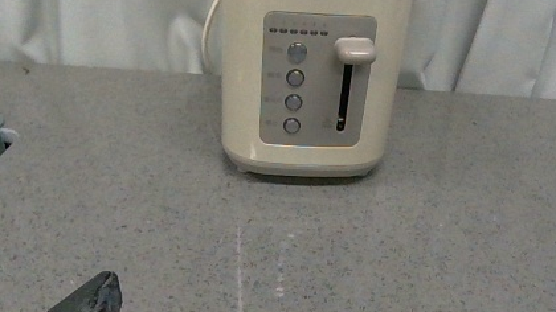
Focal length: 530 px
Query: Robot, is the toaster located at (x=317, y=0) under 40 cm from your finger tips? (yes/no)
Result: Yes.
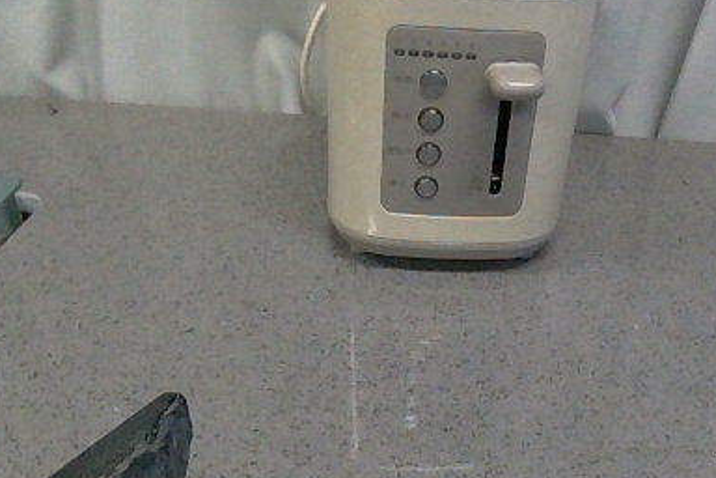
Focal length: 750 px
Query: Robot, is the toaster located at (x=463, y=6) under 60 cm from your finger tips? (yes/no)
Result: Yes.
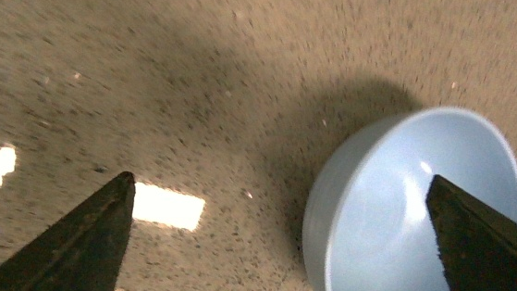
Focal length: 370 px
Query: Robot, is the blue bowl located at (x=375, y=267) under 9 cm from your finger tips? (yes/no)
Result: No.
